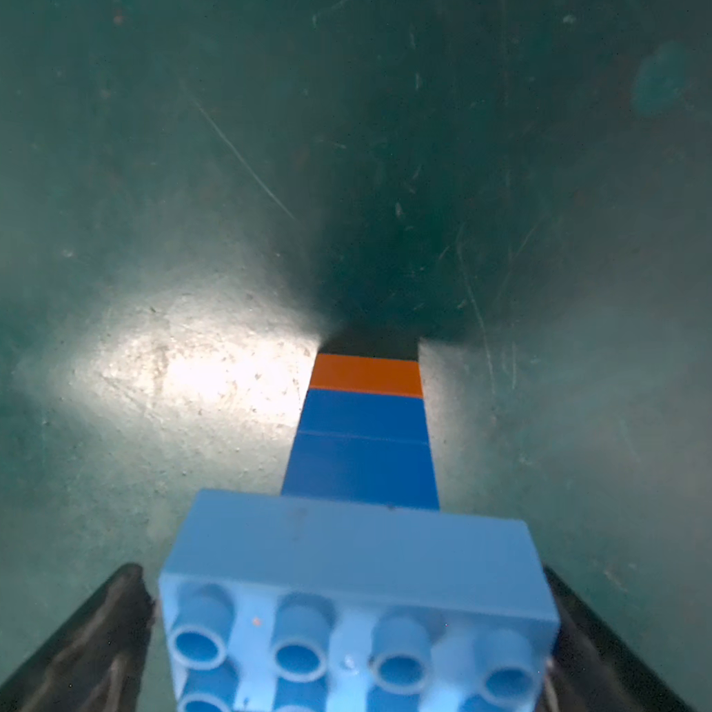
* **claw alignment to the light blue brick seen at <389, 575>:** Right 1.1 centimeters, then up 2.1 centimeters
